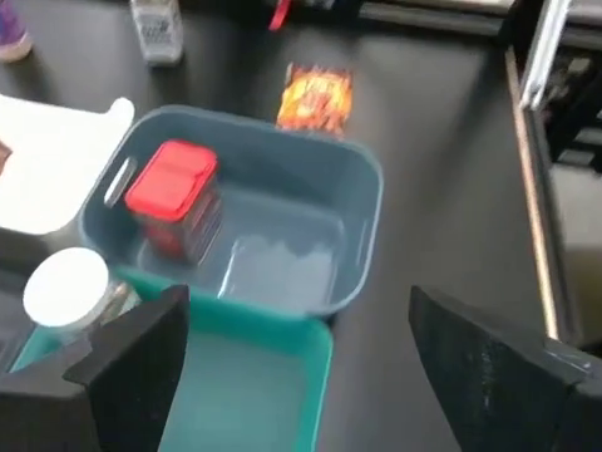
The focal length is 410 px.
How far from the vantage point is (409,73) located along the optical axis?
508 mm

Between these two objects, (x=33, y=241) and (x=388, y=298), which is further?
(x=388, y=298)

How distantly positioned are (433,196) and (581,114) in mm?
346

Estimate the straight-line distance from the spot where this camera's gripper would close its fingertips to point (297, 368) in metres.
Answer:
0.214

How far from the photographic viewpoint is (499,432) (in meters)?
0.075

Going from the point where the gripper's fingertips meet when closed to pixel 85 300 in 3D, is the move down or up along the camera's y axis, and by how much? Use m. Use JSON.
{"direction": "down", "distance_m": 0.021}

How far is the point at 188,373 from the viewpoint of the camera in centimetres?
29.7

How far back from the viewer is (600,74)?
552 mm

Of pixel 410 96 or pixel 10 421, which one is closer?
pixel 10 421

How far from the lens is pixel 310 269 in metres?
0.352

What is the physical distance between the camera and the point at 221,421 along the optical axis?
282mm

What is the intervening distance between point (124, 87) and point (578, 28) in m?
0.577

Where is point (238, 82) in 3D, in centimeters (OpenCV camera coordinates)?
(-7.4, -17.1, 47.8)

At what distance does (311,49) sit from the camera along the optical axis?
0.519 m

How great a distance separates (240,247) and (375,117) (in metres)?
0.222

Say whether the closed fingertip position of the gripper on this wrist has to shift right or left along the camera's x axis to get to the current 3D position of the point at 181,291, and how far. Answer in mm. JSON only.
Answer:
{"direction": "left", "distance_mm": 30}

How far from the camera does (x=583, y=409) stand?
0.059 meters

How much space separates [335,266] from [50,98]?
1.240 ft

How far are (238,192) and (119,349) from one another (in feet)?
1.068

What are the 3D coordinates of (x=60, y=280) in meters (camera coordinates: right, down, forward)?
(-0.135, 0.031, 0.216)

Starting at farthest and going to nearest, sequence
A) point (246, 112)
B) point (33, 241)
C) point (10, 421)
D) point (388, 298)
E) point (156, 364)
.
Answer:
point (246, 112) → point (388, 298) → point (33, 241) → point (156, 364) → point (10, 421)

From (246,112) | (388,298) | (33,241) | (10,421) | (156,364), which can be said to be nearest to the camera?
(10,421)

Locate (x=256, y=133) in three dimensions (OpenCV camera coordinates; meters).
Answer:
(-0.038, -0.077, 0.337)

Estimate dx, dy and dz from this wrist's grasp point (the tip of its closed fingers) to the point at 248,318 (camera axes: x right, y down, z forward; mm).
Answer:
(-37, 44, 170)

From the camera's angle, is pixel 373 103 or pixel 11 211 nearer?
pixel 11 211

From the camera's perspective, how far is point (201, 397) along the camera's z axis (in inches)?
11.37

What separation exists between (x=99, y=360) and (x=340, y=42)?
21.37 inches
